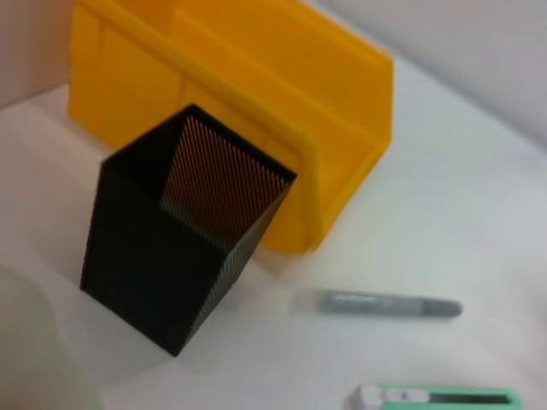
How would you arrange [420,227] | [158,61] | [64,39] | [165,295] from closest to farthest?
[165,295] < [158,61] < [64,39] < [420,227]

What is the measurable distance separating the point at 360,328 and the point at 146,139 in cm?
20.5

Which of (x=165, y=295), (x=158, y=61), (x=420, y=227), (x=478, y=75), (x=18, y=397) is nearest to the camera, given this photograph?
(x=18, y=397)

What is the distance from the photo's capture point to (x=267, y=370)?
325 millimetres

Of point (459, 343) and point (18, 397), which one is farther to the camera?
point (459, 343)

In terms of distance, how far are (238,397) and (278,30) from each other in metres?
0.276

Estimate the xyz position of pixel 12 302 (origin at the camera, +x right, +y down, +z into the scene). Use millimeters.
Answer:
(-122, 46, 252)

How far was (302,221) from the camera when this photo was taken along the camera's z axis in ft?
1.098

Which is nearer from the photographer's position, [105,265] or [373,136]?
[105,265]

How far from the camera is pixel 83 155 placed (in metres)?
0.384

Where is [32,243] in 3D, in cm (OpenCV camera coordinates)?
(-14.6, 2.2, 32.5)

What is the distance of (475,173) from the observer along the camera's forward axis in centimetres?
56.2

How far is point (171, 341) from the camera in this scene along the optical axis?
0.986 ft

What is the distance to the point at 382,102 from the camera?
410 mm

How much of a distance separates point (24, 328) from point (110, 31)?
18.6cm

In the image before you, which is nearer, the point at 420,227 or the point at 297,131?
the point at 297,131

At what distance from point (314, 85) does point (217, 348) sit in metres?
0.225

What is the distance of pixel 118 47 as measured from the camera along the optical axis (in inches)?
13.06

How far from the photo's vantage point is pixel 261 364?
0.326 m

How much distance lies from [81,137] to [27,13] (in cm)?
9.2

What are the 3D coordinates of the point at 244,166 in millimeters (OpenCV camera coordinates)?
(-13, -24, 297)

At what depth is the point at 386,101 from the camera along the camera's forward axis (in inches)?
16.07

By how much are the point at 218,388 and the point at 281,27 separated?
10.74 inches
